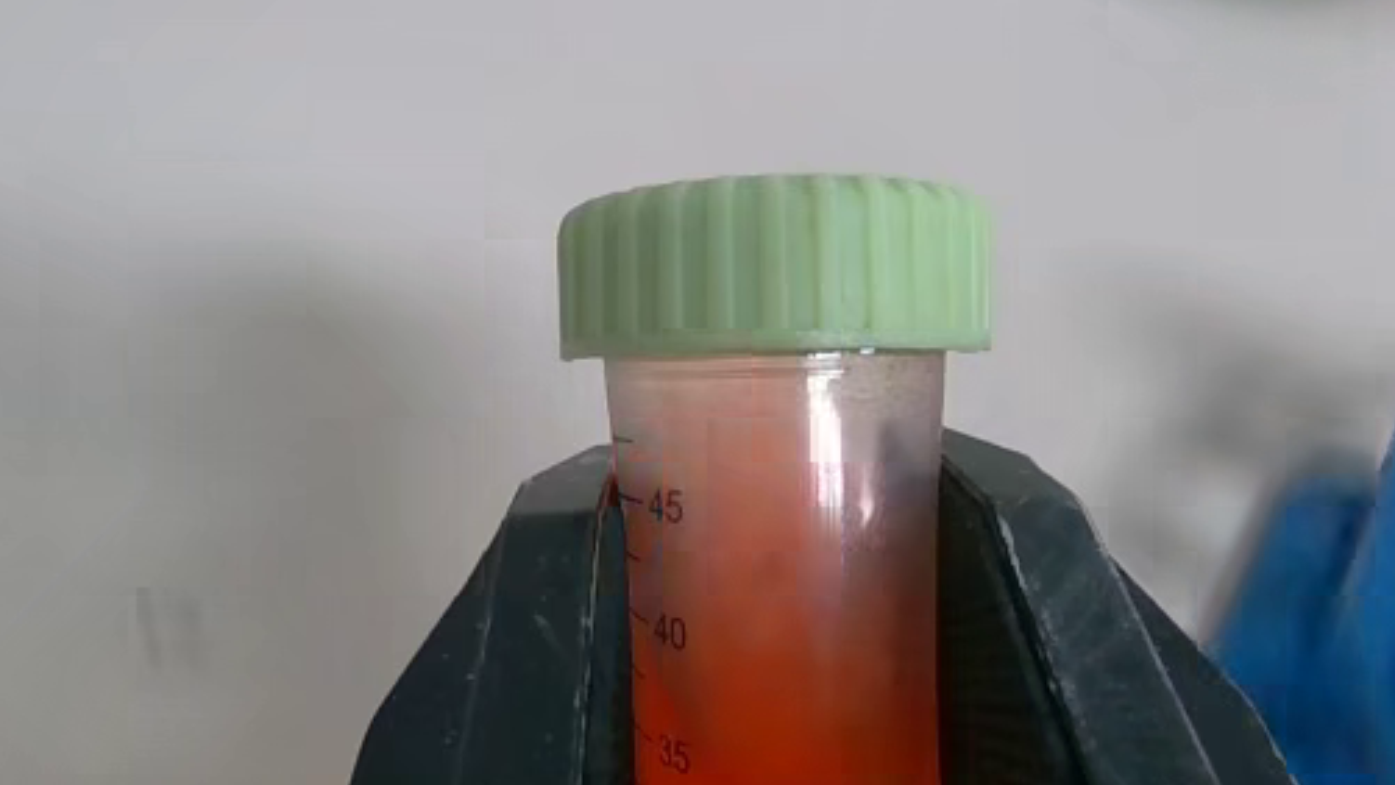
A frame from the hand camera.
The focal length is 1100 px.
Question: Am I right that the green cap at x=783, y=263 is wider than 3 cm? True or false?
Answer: false

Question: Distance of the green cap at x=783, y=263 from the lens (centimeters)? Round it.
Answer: about 8 cm

